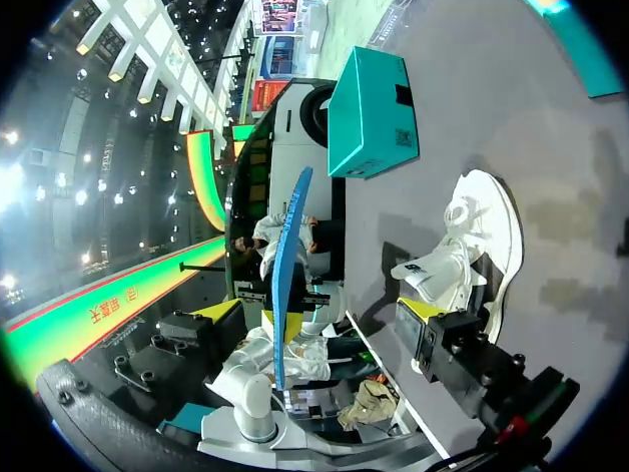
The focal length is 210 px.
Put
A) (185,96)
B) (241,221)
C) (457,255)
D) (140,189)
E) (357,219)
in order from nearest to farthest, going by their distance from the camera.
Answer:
(457,255) < (357,219) < (241,221) < (140,189) < (185,96)

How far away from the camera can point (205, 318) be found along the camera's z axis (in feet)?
0.25

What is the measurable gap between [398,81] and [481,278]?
18.28 inches

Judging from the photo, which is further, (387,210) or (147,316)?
(147,316)

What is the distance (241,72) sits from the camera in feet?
18.45

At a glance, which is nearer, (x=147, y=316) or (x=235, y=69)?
(x=147, y=316)

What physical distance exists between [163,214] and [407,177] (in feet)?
21.94

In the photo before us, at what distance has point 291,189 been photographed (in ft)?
8.60

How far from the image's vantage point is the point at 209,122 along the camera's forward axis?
5.82 metres

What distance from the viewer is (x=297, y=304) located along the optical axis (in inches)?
12.02

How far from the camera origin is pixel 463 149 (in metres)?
0.27

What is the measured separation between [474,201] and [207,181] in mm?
6713

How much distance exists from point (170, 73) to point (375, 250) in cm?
733.1

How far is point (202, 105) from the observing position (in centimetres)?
556.4

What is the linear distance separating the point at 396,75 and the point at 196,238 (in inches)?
278.28

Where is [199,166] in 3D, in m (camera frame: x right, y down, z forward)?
(-3.557, -2.089, 5.632)

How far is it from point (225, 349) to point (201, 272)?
7.10 meters

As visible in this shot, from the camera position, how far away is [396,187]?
53.3 centimetres

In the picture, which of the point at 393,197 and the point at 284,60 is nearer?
the point at 393,197

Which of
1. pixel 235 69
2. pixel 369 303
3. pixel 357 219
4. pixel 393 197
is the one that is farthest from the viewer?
pixel 235 69

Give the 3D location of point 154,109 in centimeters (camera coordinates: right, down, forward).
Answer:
(-466.2, -354.6, 398.6)

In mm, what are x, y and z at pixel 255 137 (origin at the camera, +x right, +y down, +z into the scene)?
(-785, -1292, 2530)

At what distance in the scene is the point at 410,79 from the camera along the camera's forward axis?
1.241ft
